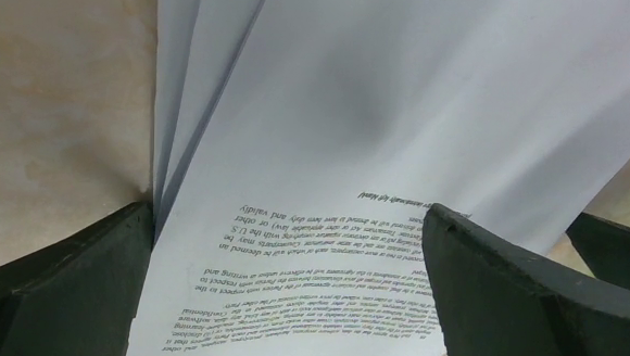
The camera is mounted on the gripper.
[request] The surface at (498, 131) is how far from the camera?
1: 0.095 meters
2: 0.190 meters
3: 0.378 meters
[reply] 2
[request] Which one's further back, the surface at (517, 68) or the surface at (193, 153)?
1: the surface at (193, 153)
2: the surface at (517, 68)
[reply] 2
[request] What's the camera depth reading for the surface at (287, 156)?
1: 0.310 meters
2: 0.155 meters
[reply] 2
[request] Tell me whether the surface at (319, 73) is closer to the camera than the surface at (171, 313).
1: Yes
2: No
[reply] 1
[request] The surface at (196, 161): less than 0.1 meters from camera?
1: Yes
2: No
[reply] 2
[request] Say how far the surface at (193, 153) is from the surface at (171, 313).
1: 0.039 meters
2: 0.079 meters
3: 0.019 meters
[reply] 2
